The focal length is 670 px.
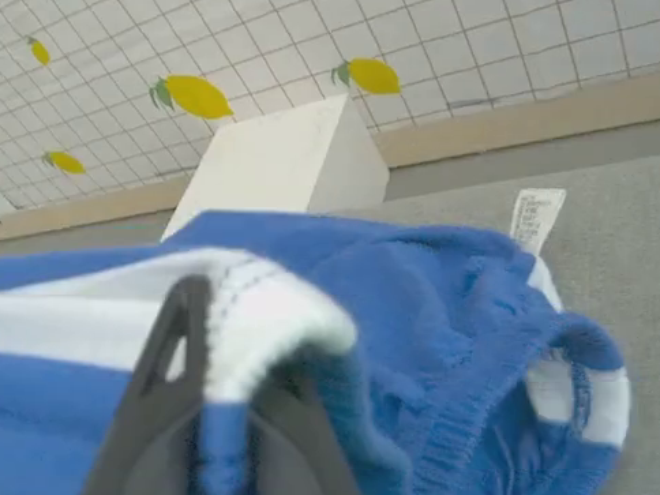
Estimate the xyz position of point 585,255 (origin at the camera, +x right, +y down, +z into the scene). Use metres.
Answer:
(0.100, 0.003, 0.294)

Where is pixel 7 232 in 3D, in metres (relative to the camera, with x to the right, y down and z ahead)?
(-0.686, -0.031, 1.349)

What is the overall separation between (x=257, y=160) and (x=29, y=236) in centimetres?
71.5

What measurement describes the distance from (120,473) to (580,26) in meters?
0.781

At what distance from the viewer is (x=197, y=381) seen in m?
0.078

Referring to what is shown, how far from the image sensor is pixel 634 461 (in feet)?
0.742

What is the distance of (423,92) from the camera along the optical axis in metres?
0.856

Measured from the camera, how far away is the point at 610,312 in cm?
26.7

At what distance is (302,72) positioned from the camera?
875 mm

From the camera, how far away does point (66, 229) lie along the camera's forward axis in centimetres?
128.8

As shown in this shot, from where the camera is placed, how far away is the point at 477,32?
0.780 meters

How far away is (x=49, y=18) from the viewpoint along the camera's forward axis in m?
0.883

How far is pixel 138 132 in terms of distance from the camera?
1.029m

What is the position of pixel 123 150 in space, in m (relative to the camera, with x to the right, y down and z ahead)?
(-0.337, -0.160, 1.068)

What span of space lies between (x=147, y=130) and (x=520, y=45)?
540 mm

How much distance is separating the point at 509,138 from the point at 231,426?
0.851 meters

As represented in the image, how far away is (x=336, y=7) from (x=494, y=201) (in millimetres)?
517
